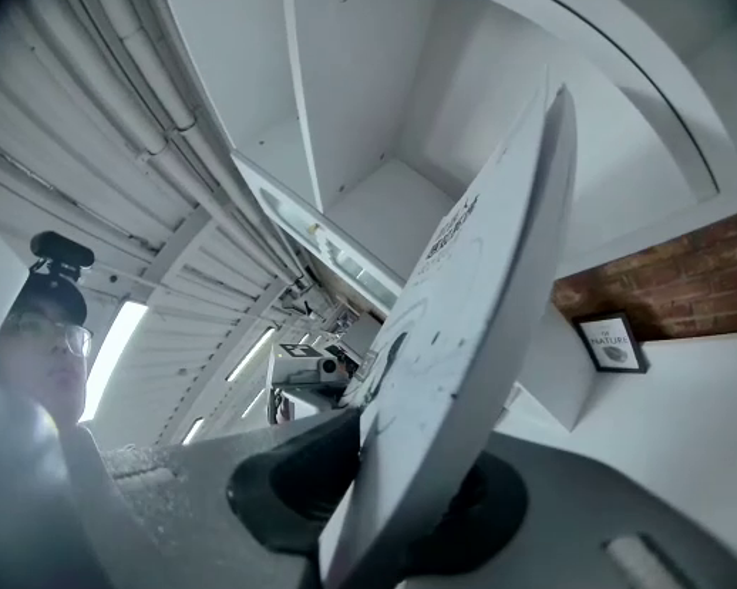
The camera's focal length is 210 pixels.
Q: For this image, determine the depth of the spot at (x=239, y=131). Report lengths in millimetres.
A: Somewhere near 417 millimetres.
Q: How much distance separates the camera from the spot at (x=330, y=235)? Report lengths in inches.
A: That's 17.7 inches.
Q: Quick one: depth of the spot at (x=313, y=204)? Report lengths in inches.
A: It's about 17.2 inches away.
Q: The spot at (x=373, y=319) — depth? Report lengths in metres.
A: The depth is 2.748 metres.
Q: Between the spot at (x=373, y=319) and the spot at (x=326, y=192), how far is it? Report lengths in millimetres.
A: My estimate is 2424 millimetres.
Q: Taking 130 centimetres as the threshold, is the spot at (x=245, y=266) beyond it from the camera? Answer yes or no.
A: yes
